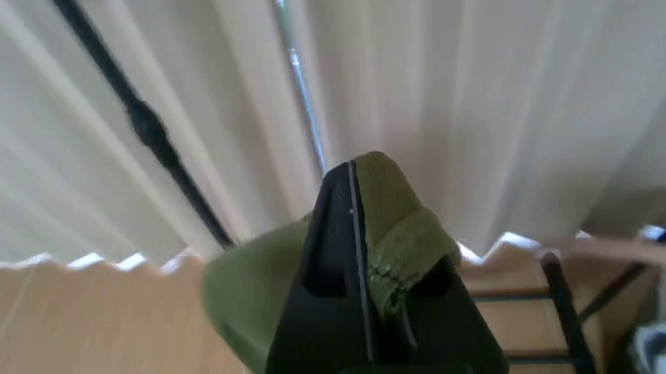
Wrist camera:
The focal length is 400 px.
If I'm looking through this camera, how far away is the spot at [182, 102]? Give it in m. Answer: It's about 0.683 m away.
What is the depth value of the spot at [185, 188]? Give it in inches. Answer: Approximately 21.4 in.
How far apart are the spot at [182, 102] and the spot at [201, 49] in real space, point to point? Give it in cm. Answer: I'd say 9.6 cm.
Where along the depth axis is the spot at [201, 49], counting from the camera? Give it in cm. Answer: Somewhere near 65.0 cm.
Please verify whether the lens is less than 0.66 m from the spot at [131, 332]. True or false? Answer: False.
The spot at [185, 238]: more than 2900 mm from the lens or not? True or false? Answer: False.
